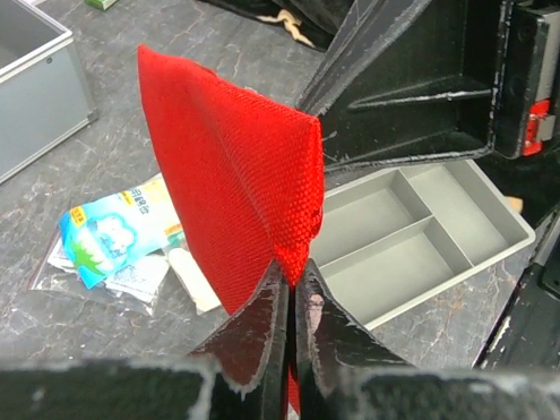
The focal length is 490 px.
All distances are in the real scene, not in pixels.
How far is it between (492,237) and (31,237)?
1.578 ft

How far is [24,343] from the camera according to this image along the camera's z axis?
17.10 inches

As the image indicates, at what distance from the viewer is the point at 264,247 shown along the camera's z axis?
141 mm

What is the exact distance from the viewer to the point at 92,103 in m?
0.55

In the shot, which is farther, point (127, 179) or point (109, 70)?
point (109, 70)

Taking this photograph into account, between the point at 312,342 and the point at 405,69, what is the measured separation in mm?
110

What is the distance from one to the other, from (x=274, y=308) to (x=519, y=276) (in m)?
0.49

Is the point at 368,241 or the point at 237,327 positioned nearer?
the point at 237,327

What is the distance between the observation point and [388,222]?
20.87 inches

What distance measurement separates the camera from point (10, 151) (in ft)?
1.65

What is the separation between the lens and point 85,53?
63.0 centimetres

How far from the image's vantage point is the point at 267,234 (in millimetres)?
135

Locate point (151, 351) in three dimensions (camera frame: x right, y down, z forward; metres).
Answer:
(-0.114, 0.126, 0.439)

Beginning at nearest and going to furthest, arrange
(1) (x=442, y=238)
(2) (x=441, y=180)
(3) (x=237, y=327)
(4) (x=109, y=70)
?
(3) (x=237, y=327) < (1) (x=442, y=238) < (2) (x=441, y=180) < (4) (x=109, y=70)

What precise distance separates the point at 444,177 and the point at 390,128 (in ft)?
1.40

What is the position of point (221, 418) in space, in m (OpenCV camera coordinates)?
(-0.005, 0.016, 0.039)

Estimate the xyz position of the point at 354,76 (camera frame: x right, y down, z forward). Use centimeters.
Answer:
(2.4, -4.2, 15.4)

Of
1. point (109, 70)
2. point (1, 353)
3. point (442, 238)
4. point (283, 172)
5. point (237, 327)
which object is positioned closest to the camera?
point (237, 327)

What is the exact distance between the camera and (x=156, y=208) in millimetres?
491

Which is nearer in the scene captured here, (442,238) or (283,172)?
(283,172)

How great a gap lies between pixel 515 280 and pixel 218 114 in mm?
460

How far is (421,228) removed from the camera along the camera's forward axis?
517 mm

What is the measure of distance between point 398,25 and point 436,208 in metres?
0.42
